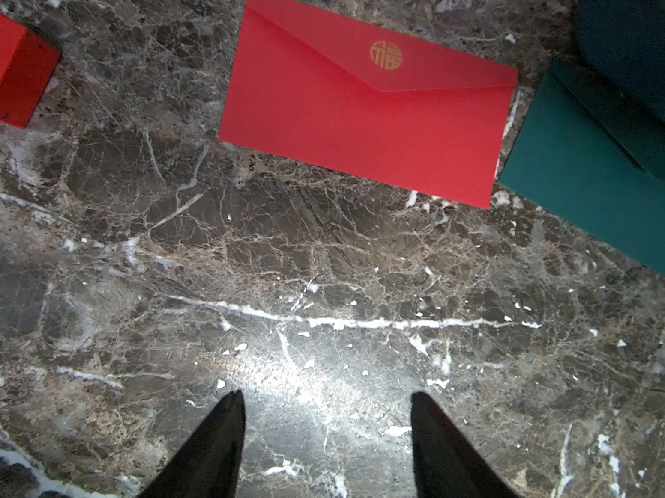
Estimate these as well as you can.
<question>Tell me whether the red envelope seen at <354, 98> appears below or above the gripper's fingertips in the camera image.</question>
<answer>above</answer>
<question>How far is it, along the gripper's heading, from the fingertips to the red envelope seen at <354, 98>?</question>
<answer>18.7 centimeters</answer>
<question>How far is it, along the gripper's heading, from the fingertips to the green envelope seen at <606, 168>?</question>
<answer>18.2 centimeters</answer>
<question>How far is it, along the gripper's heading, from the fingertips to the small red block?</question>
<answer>14.2 centimeters</answer>
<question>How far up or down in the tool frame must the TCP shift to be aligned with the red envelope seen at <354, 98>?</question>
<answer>8.0 centimeters up</answer>
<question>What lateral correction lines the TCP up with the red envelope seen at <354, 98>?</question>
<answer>2.7 centimeters to the right</answer>
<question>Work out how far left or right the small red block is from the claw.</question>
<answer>19.8 centimeters to the left</answer>
